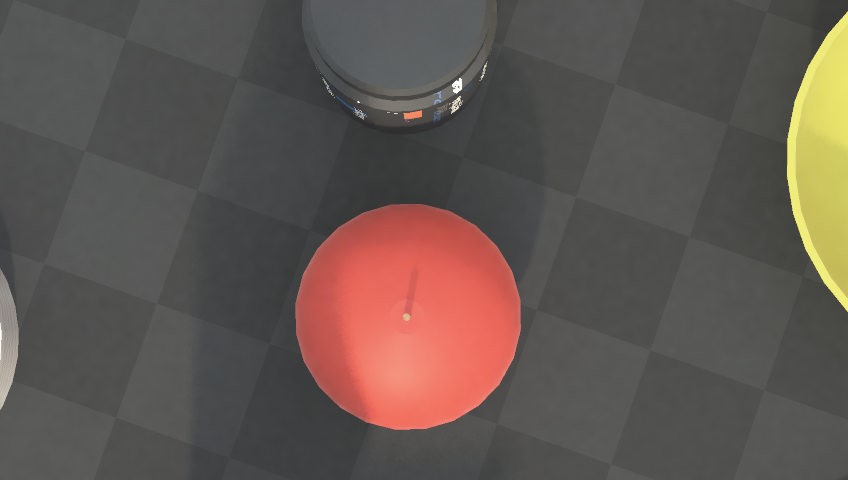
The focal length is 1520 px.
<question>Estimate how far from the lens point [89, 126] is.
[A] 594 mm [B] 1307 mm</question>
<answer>A</answer>
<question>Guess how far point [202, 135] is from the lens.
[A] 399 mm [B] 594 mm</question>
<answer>B</answer>
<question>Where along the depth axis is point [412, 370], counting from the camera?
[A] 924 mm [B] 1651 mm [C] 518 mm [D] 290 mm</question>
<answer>C</answer>
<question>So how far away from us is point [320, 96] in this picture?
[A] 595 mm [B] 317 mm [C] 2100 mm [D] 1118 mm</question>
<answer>A</answer>
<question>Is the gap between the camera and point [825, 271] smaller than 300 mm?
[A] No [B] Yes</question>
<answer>A</answer>
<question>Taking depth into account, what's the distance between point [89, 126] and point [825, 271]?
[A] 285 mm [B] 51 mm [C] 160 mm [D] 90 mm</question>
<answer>A</answer>
